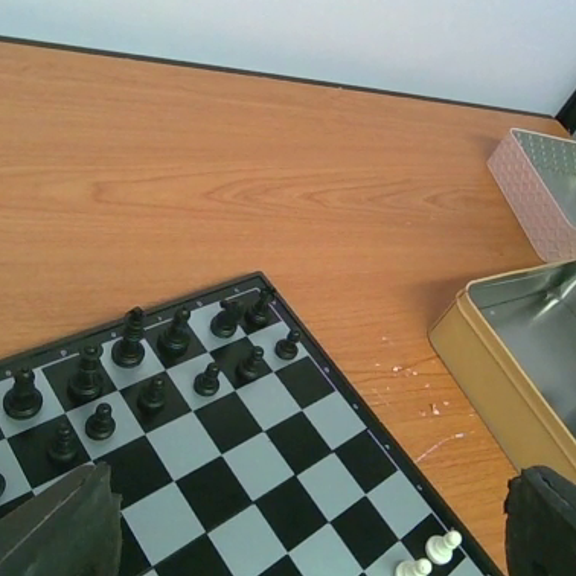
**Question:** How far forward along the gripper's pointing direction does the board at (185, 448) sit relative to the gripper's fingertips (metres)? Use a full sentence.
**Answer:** The along-axis distance from the fingertips to the board at (185, 448) works out to 0.193 m.

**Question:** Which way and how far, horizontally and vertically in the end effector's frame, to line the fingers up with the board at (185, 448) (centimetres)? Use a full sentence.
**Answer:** The alignment correction needed for the board at (185, 448) in the gripper's frame is 7.1 cm left and 15.0 cm down.

